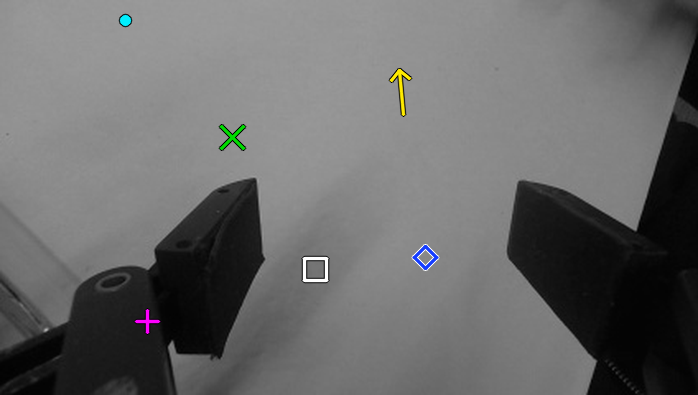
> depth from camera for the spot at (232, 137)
About 15.9 centimetres.
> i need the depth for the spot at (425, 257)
About 15.8 centimetres.
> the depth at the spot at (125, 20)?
About 17.0 centimetres.
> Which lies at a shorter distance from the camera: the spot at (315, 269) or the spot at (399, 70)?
The spot at (315, 269).
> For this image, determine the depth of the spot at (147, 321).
About 5.5 centimetres.
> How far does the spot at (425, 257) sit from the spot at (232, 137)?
About 10.1 centimetres.
